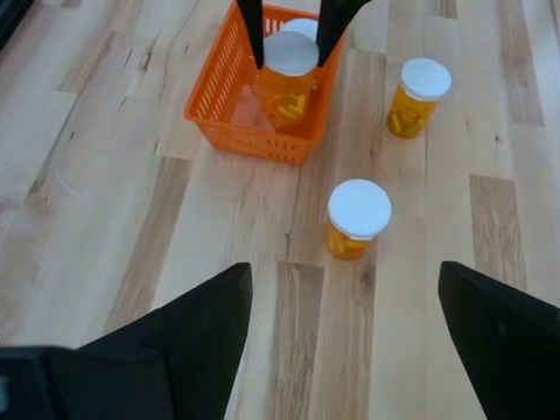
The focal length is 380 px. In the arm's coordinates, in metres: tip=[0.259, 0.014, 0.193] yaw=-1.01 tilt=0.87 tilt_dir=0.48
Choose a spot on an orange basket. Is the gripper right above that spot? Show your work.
Orange basket: pixel (251, 107)
Spot straight below the gripper: (304, 369)
Gap right in the picture: about -0.059 m
Gap up in the picture: about 0.243 m
Picture right, in the arm's axes = (cos(yaw), sin(yaw)) = (cos(-1.01), sin(-1.01)) = (0.532, -0.847)
Picture up, in the arm's axes = (-sin(yaw), cos(yaw)) = (0.847, 0.532)
Move = gap right * picture right + gap up * picture up = -0.059 * (0.532, -0.847) + 0.243 * (0.847, 0.532) = (0.174, 0.179) m
Goal = tip + move = (0.259, 0.014) + (0.174, 0.179) = (0.433, 0.193) m
Length of the move = sqrt(0.174^2 + 0.179^2) = 0.250 m
Lined up (within 0.02 m)? 0.250 >= 0.02, so no
